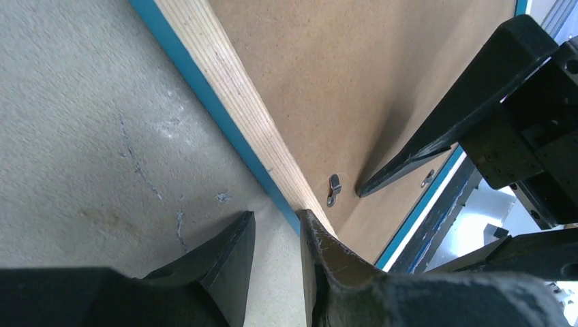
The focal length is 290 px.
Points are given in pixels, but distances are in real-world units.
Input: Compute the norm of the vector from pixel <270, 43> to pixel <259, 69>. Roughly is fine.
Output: 1 centimetre.
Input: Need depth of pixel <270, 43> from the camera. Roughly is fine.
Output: 12 centimetres.
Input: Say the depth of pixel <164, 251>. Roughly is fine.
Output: 13 centimetres.
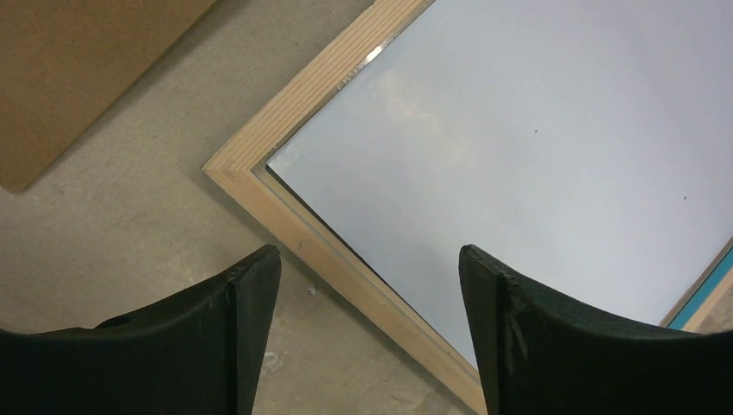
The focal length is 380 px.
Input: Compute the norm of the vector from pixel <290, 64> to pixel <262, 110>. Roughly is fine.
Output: 3 centimetres.
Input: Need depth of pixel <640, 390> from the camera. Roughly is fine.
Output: 5 centimetres.
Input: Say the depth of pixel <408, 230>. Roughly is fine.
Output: 21 centimetres.
